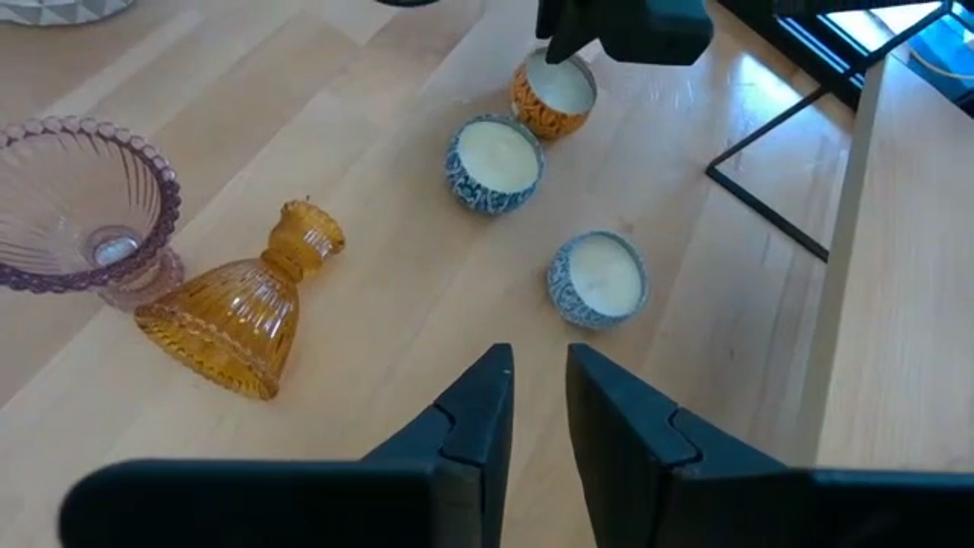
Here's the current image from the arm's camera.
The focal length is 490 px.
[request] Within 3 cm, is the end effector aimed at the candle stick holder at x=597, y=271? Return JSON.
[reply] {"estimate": false}
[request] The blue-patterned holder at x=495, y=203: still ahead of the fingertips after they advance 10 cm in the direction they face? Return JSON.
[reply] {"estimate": true}
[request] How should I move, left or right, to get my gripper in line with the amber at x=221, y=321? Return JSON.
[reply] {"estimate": "left"}
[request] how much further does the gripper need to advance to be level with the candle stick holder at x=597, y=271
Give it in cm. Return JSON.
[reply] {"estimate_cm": 20.1}
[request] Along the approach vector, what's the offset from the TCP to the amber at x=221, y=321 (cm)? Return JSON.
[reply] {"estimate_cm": 9.2}
